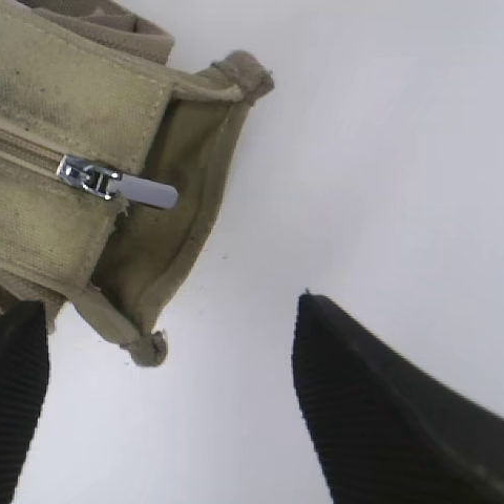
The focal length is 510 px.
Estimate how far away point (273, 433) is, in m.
0.347
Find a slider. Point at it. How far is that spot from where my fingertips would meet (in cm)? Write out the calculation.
Where the fingertips would meet: at (171, 341), depth ≈ 12.1 cm
Slider: at (89, 175), depth ≈ 18.0 cm
Ahead = object depth − fingertip depth = 18.0 − 12.1 = 5.9 cm
Right of the fingertips ≈ -2.9 cm
Down from the fingertips ≈ -4.5 cm
Distance = √(ahead² + right² + down²) = √(5.9² + (-2.9)² + (-4.5)²) = 8.0 cm
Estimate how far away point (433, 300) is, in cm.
34.1
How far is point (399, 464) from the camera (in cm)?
7.2
